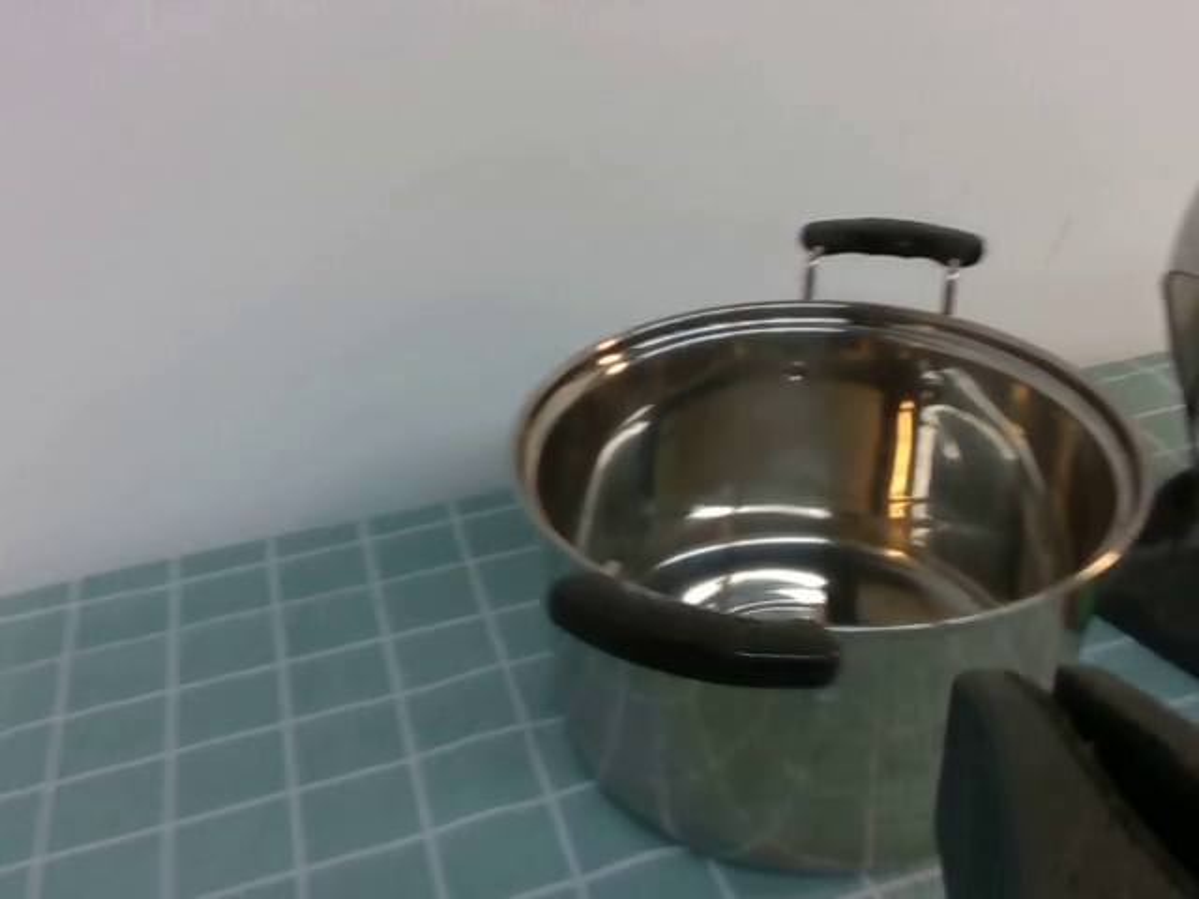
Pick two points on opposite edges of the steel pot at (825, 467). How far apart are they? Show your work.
True size ≈ 26.0 cm
Edges: (640, 819), (920, 312)
Size in the image = √((920 - 640)² + (819 - 312)²) = 579 px
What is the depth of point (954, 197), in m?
0.650
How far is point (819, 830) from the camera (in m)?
0.408
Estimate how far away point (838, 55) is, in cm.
58.2
